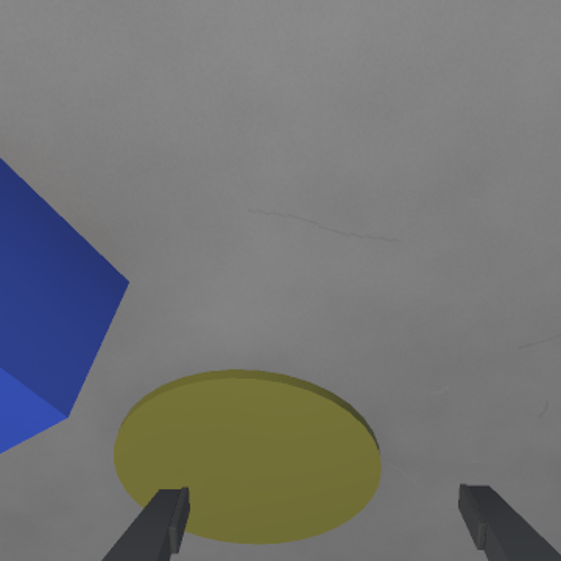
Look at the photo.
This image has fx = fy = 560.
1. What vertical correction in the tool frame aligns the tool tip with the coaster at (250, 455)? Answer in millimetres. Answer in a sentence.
In the wrist camera image, the vertical offset of the coaster at (250, 455) from the gripper's pointing line is 2 millimetres up.
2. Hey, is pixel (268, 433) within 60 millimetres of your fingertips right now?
yes
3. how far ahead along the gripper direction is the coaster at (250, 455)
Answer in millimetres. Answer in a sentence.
Ignoring sideways offset, the coaster at (250, 455) is ahead of the fingertips along the gripper's pointing direction by 21 millimetres.
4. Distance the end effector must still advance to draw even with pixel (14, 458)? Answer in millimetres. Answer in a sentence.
Counting only the direction the gripper points, pixel (14, 458) is ahead of the jaw tips by 32 millimetres.
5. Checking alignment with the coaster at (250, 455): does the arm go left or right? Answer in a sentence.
To line up with the coaster at (250, 455), the gripper must shift left.
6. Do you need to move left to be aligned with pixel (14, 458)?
yes
